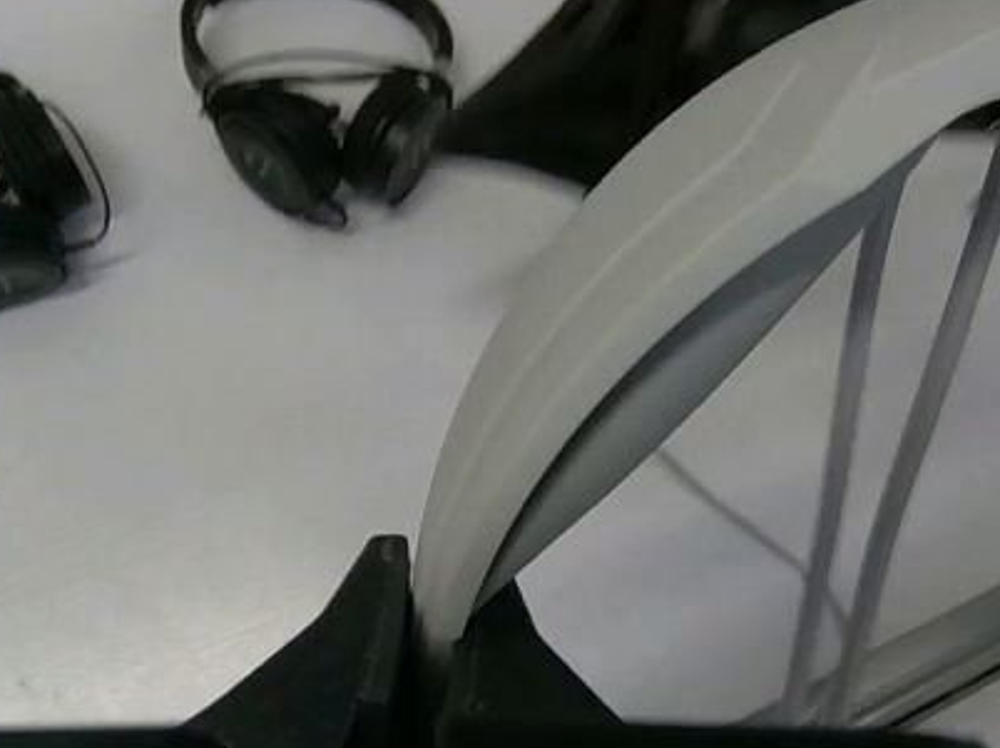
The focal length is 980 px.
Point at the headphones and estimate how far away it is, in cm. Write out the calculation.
Position in the image: (287, 150)
Endpoints: (197, 91), (451, 91)
Span in pixels = 451 - 197 = 254 px
Real span ~ 13.8 cm
Distance = focal length * real span / span in pixels = 980 * 13.8 / 254 = 53.2 cm
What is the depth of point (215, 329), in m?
0.542
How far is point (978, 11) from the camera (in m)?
0.095
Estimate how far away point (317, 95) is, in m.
0.524
